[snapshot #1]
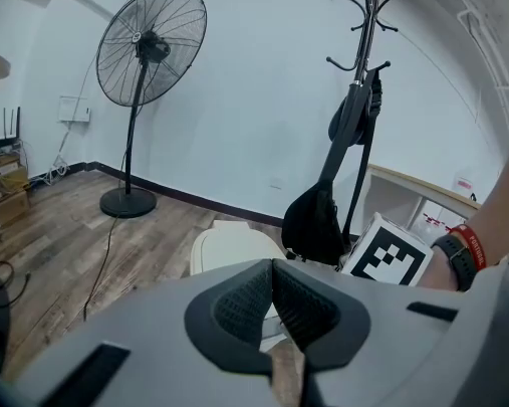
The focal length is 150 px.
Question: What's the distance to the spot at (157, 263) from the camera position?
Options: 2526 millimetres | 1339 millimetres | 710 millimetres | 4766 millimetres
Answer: 710 millimetres

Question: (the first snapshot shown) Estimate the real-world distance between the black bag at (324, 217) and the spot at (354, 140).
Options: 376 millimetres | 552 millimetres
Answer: 376 millimetres

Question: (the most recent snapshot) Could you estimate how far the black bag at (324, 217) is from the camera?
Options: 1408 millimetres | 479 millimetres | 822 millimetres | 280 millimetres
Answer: 479 millimetres

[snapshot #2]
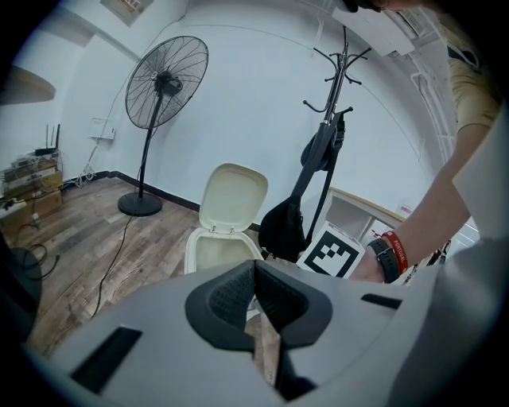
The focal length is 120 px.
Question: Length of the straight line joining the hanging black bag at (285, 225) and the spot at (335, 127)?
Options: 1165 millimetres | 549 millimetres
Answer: 549 millimetres

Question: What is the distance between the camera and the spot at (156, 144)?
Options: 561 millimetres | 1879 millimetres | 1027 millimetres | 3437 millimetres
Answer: 1027 millimetres

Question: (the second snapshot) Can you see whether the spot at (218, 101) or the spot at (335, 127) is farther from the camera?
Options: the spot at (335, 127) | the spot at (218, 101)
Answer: the spot at (218, 101)

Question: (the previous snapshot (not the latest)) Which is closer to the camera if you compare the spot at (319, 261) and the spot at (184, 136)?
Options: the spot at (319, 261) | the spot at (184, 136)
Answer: the spot at (319, 261)

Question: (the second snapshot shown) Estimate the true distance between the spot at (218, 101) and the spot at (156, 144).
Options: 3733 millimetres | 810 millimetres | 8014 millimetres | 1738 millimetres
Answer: 810 millimetres

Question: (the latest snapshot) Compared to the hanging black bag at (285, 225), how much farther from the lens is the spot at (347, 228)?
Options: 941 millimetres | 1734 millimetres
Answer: 941 millimetres

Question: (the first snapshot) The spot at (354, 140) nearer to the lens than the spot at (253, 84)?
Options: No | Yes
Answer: Yes

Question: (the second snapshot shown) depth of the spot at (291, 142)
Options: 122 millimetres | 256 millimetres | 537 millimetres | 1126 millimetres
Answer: 1126 millimetres

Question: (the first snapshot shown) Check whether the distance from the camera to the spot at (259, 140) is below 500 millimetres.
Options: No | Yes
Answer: No

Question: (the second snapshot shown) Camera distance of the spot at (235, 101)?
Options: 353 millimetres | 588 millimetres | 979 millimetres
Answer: 979 millimetres

